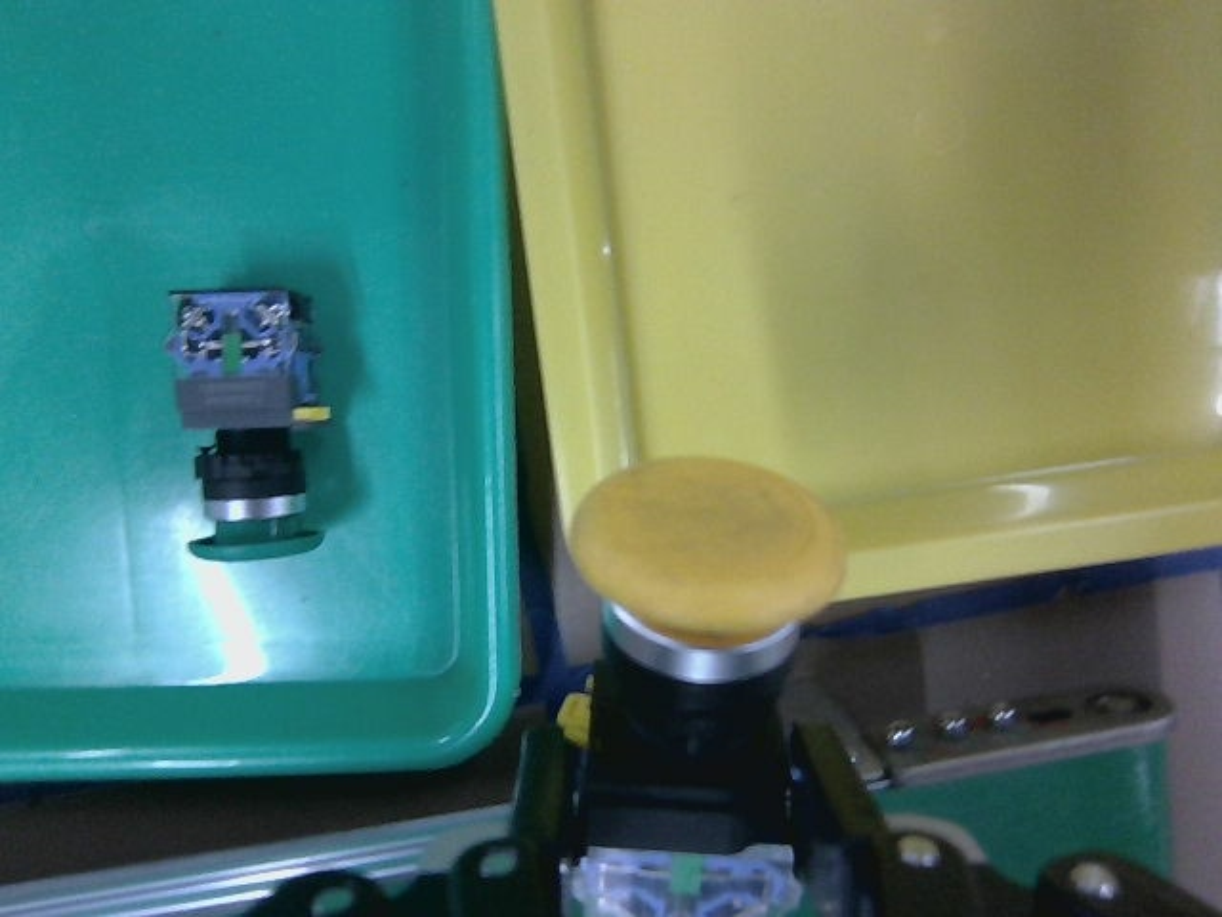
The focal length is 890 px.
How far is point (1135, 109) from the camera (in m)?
0.279
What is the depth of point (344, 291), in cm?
27.7
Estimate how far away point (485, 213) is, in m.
0.251
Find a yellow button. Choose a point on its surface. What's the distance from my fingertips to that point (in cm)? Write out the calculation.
Where the fingertips would meet: pixel (680, 778), depth ≈ 16.0 cm
Yellow button: pixel (715, 549), depth ≈ 13.0 cm
Forward = object depth - fingertip depth = 13.0 - 16.0 = -3.0 cm
Right of the fingertips ≈ 0.3 cm
Down from the fingertips ≈ -4.4 cm
Total distance = √(forward² + right² + down²) = √((-3.0)² + 0.3² + (-4.4)²) = 5.3 cm
